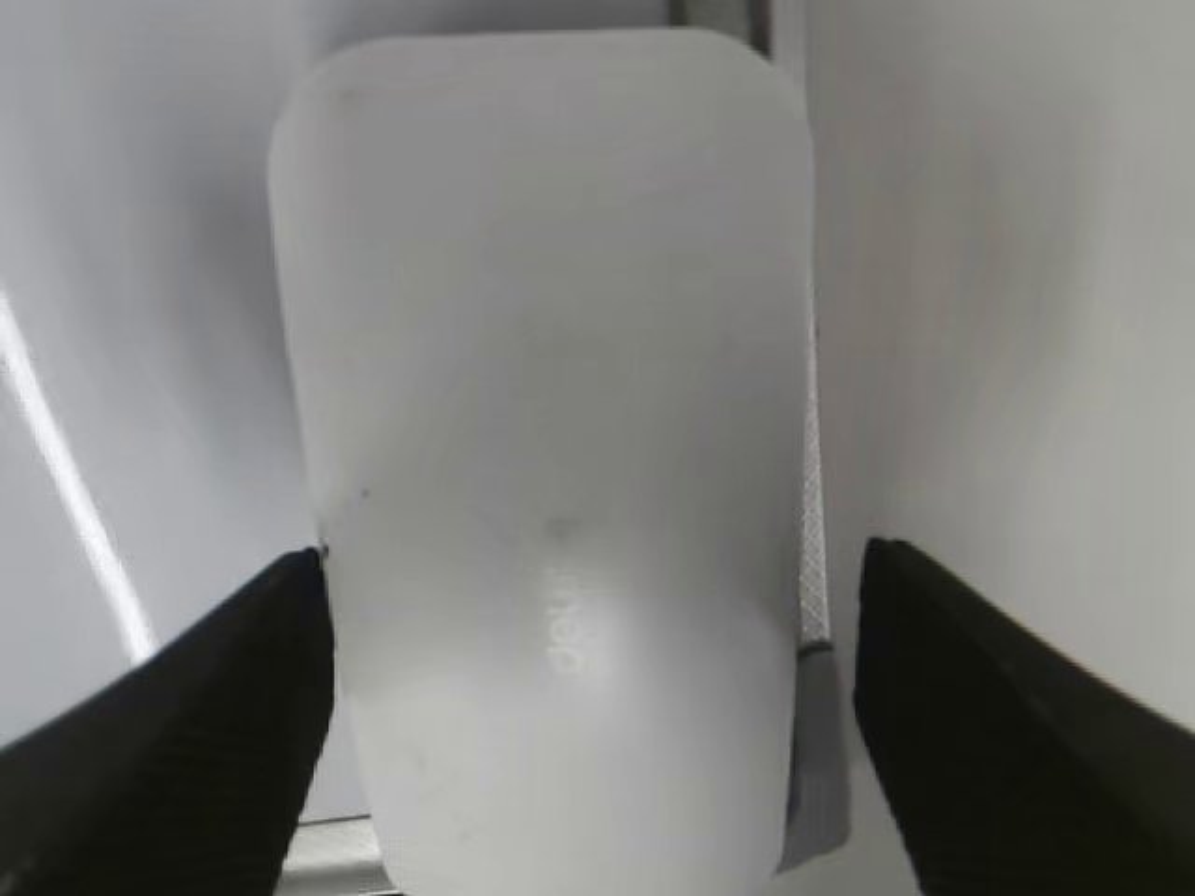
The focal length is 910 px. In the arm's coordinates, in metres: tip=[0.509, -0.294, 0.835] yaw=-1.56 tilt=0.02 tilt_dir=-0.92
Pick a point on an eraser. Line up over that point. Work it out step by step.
Eraser: at (544, 413)
Spot straight below the gripper: (585, 475)
Offset right in the picture: about -0.007 m
Offset up in the picture: about 0.026 m
Picture right, in the arm's axes = (cos(yaw), sin(yaw)) = (cos(-1.56), sin(-1.56)) = (0.011, -1.000)
Picture up, in the arm's axes = (-sin(yaw), cos(yaw)) = (1.000, 0.011)
Move = offset right * picture right + offset up * picture up = -0.007 * (0.011, -1.000) + 0.026 * (1.000, 0.011) = (0.026, 0.007) m
Target = tip + move = (0.509, -0.294) + (0.026, 0.007) = (0.535, -0.287) m
Length of the move = sqrt(0.026^2 + 0.007^2) = 0.027 m
Already lined up (within 0.02 m)? 0.027 >= 0.02, so no
